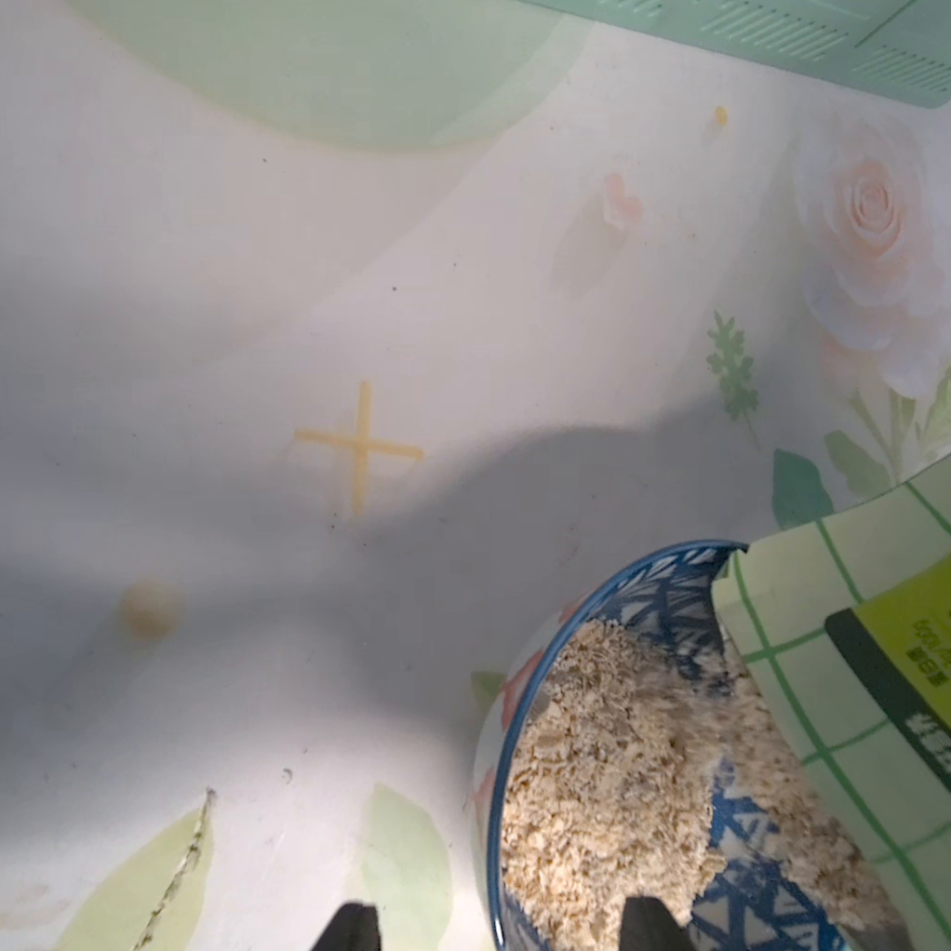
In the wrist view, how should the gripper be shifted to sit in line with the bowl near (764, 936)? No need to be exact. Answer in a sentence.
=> The lateral and vertical move bringing the gripper in line with the bowl near (764, 936) is 74 mm to the right and 81 mm down.
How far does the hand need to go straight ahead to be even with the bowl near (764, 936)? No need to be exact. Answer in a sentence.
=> Moving straight along its axis, the tool tip reaches the level of the bowl near (764, 936) after 49 mm.
